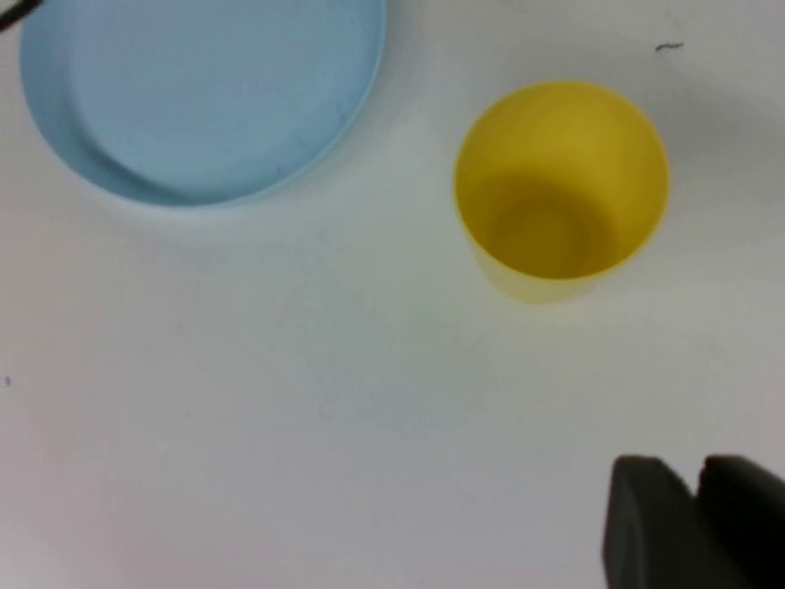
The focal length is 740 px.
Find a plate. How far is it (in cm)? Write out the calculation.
Pixel: (202, 100)
Edges: (27, 103), (363, 103)
Apparent span = 363 - 27 = 336 px
Physical span: about 17.6 cm
Depth = focal length * physical span / apparent span = 740 * 17.6 / 336 = 38.8 cm
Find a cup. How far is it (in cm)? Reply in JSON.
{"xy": [563, 184], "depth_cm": 34.7}
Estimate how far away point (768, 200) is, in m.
0.358
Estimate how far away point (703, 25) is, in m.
0.379
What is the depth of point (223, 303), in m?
0.379
